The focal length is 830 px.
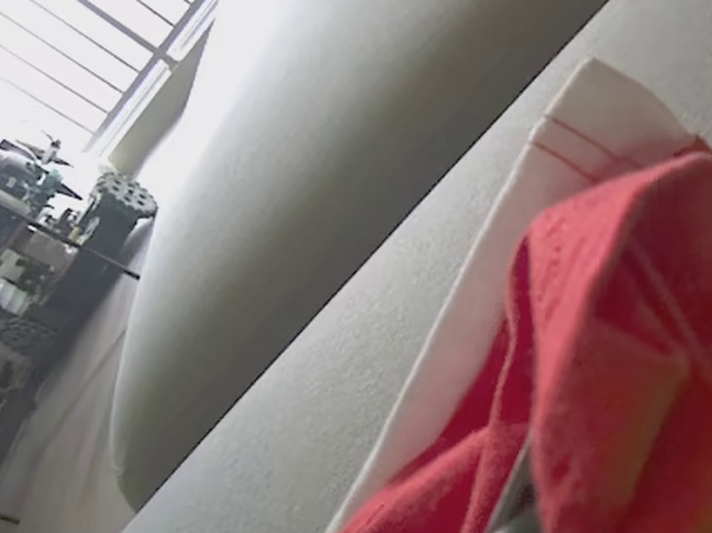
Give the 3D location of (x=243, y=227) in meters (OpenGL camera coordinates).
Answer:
(-0.070, 0.025, -0.597)

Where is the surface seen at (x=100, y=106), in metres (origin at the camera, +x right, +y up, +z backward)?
(-1.098, 0.711, -4.239)

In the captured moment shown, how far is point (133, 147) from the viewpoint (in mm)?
4175

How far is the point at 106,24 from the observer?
4052 millimetres

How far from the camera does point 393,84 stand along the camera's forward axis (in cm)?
52.5

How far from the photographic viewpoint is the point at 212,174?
732mm

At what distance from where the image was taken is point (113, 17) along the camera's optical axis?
13.241 feet

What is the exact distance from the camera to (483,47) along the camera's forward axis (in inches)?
19.40

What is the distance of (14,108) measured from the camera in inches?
166.37

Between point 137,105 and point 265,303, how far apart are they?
377.8 centimetres

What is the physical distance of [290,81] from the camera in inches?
26.97

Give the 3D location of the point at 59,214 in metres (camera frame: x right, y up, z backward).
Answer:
(-0.985, 0.173, -3.287)

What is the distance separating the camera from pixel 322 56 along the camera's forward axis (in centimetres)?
65.1

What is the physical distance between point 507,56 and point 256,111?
0.275 m

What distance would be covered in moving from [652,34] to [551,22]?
0.249 metres
